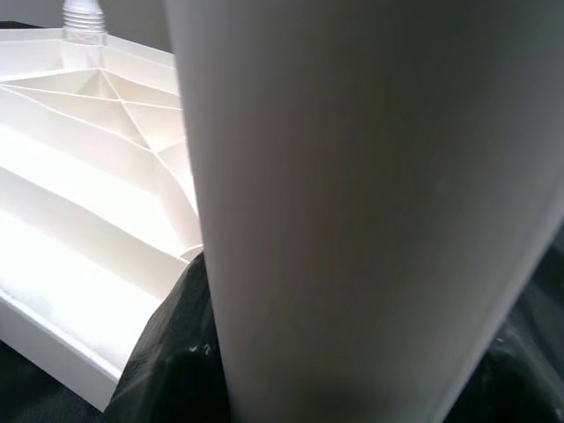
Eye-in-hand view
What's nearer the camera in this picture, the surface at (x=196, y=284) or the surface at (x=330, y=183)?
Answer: The surface at (x=330, y=183).
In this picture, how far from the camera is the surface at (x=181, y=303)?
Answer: 6.3 centimetres.
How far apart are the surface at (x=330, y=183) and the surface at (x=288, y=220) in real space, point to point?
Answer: 0.8 centimetres.
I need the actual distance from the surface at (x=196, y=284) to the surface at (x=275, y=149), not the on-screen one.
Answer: 3.4 centimetres.
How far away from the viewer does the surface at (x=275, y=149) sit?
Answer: 4.6 centimetres.
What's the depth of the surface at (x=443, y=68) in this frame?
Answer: 3.9 centimetres.
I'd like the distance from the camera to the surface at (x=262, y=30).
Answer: 4.1 centimetres.
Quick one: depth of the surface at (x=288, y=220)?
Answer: 5.0 centimetres.
